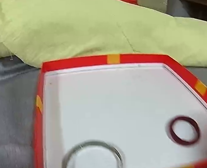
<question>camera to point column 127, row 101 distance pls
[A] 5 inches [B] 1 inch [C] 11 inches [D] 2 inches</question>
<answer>C</answer>
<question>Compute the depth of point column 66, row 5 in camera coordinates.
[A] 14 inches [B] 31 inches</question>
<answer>A</answer>
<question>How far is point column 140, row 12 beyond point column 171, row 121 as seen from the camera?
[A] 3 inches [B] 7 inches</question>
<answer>B</answer>
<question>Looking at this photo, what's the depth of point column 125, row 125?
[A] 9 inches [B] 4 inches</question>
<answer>A</answer>
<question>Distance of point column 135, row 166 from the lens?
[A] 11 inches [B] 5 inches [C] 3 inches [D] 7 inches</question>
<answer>D</answer>
